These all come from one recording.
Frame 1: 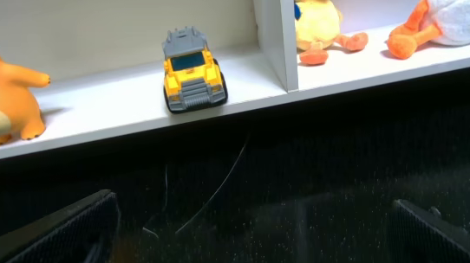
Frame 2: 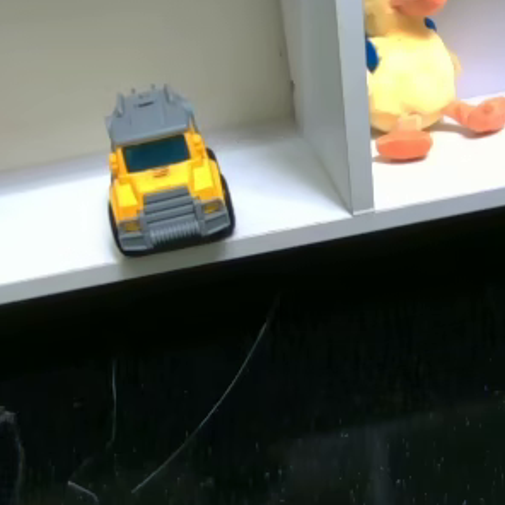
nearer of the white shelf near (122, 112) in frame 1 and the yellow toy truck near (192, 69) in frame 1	The yellow toy truck.
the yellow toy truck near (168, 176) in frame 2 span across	0.053 metres.
